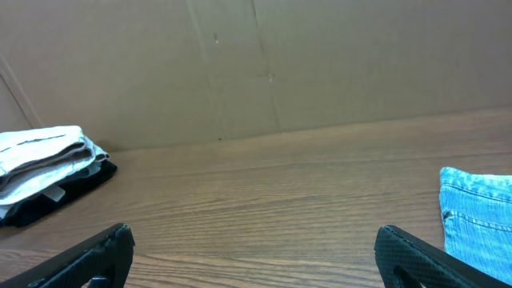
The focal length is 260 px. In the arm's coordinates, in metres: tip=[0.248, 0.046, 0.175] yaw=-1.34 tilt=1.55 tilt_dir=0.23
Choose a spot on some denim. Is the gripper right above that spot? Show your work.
Denim: at (475, 197)
Spot straight below the gripper: below the image
Error right in the image ≈ 0.234 m
Error up in the image ≈ 0.182 m
Image right, in the arm's axes = (cos(yaw), sin(yaw)) = (cos(-1.34), sin(-1.34)) = (0.229, -0.973)
Image up, in the arm's axes = (-sin(yaw), cos(yaw)) = (0.973, 0.229)
Move = error right × image right + error up × image up = 0.234 × (0.229, -0.973) + 0.182 × (0.973, 0.229) = (0.231, -0.186) m
Target = tip + move = (0.248, 0.046) + (0.231, -0.186) = (0.479, -0.140) m
Length of the move = √(0.231² + (-0.186)²) = 0.297 m
Lined up (within 0.02 m)? 0.297 ≥ 0.02, so no
